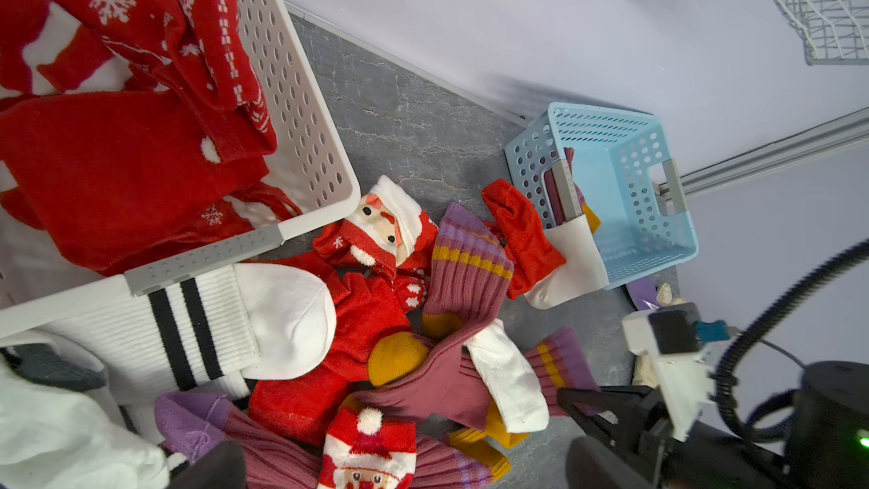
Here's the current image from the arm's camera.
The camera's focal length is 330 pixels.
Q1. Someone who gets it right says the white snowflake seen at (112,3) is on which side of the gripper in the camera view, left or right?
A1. left

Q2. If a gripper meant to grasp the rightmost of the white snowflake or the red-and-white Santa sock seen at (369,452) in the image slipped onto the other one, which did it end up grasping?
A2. the white snowflake

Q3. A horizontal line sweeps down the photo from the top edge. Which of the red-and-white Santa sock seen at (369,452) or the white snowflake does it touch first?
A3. the white snowflake

